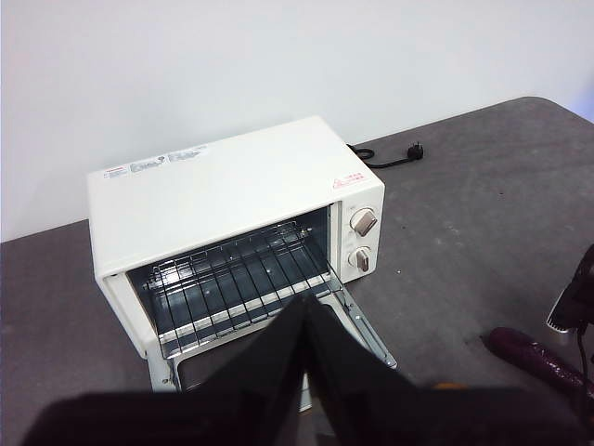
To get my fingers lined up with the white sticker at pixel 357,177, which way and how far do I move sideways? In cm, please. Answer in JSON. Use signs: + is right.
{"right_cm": 6.9}
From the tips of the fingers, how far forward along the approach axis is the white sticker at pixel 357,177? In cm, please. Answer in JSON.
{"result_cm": 43.5}
